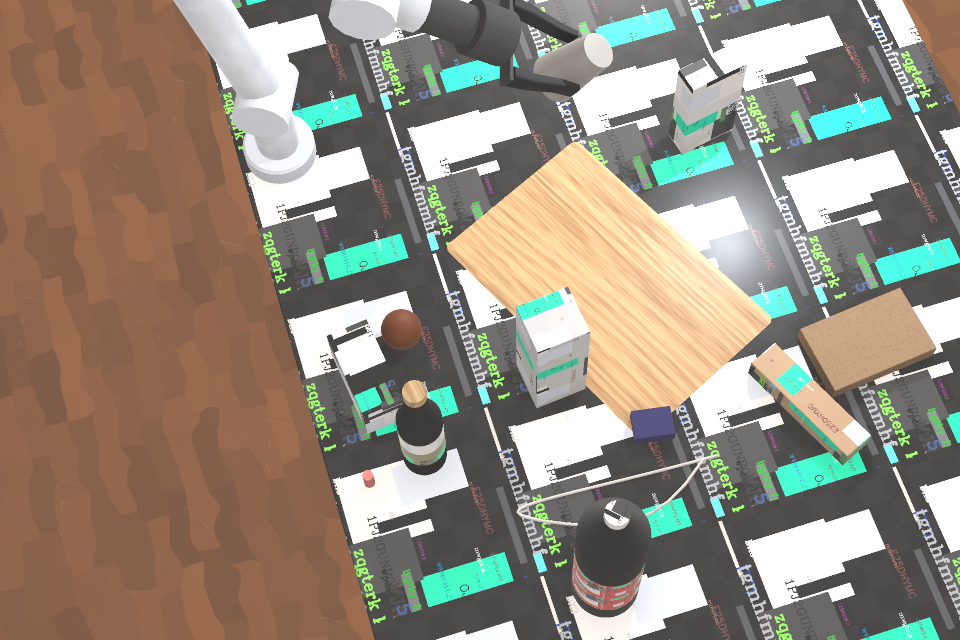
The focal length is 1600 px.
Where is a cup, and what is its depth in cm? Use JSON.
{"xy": [575, 62], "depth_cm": 202.8}
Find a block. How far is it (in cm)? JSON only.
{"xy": [652, 425], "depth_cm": 216.5}
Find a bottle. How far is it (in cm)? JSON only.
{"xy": [420, 430], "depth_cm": 202.9}
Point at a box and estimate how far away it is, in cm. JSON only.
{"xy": [866, 342], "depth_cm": 220.3}
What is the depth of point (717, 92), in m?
2.244
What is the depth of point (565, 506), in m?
2.145
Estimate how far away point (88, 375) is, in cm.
306.7
